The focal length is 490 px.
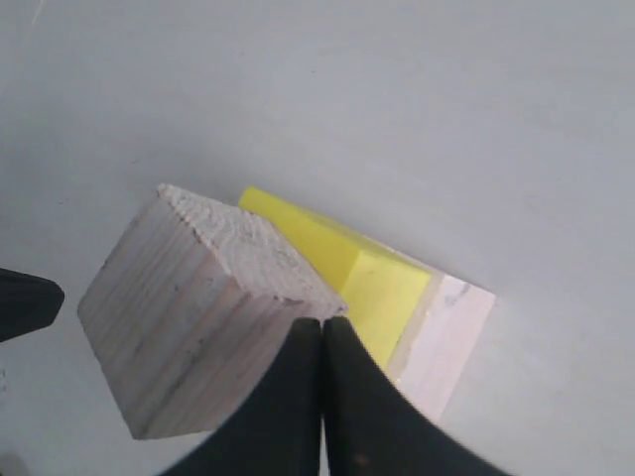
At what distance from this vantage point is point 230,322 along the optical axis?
12.0 centimetres

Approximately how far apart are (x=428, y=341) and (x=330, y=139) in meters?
0.183

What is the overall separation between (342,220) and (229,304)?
0.699 feet

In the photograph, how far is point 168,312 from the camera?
0.407 feet

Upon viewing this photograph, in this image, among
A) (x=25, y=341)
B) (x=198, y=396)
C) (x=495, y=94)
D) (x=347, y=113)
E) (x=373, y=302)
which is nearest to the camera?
(x=198, y=396)

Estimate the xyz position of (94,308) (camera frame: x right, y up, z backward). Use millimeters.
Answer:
(-63, -26, -142)

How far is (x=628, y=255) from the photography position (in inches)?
9.17

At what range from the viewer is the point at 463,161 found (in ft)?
0.948

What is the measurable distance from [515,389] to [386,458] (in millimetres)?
211

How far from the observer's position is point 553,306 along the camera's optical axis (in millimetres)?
245

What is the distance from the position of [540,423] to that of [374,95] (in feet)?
0.718

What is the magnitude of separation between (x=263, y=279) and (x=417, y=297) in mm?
90

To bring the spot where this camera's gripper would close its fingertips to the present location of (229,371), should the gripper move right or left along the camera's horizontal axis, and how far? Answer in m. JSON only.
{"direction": "left", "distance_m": 0.024}

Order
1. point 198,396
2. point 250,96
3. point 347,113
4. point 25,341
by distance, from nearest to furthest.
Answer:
point 198,396, point 347,113, point 250,96, point 25,341

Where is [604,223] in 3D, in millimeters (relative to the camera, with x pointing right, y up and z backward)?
(141, -2, -241)

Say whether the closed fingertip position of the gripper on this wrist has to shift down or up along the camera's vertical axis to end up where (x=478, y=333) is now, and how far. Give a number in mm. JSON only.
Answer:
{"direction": "down", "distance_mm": 27}

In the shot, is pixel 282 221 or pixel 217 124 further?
pixel 217 124

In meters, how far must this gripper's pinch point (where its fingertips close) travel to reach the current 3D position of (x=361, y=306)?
0.048

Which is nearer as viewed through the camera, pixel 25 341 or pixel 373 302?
pixel 373 302

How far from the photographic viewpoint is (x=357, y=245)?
15.8 cm

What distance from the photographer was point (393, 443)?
0.067 metres

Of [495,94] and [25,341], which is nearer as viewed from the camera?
[495,94]

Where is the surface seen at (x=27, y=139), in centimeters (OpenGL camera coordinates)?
(-36.1, 10.0, -61.8)

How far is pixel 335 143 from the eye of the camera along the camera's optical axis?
34.6cm

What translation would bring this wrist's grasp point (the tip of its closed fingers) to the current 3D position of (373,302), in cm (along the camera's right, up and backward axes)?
(1.9, 0.4, -5.1)

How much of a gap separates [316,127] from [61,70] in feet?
1.372

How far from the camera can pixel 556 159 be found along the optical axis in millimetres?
261
